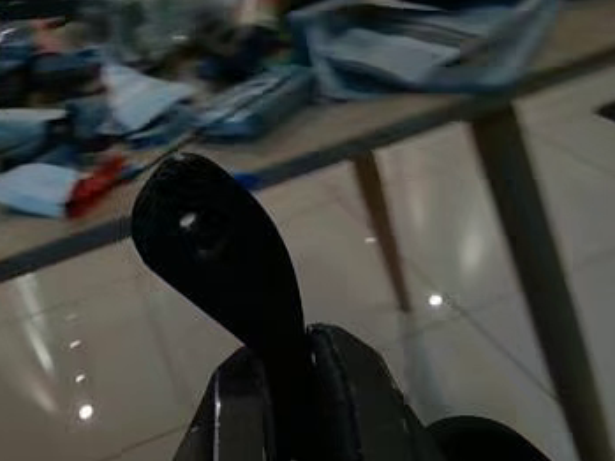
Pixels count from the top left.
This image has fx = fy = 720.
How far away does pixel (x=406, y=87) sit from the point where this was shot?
53.4 cm
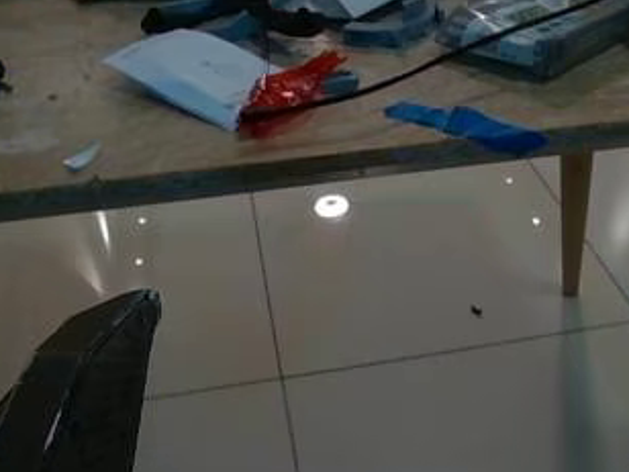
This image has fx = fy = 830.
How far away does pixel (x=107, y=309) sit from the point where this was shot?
10.6 cm
